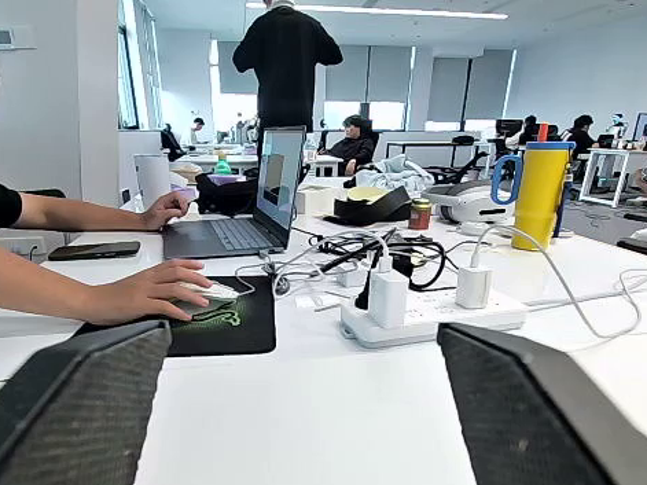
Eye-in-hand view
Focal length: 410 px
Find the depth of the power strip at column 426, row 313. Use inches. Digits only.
19.6
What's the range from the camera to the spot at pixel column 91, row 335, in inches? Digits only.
2.9
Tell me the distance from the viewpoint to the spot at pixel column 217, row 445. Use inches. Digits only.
11.9
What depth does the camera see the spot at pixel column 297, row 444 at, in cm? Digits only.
30.7
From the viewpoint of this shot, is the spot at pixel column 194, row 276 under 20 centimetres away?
nope
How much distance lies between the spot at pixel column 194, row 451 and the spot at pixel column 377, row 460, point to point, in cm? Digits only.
13.9
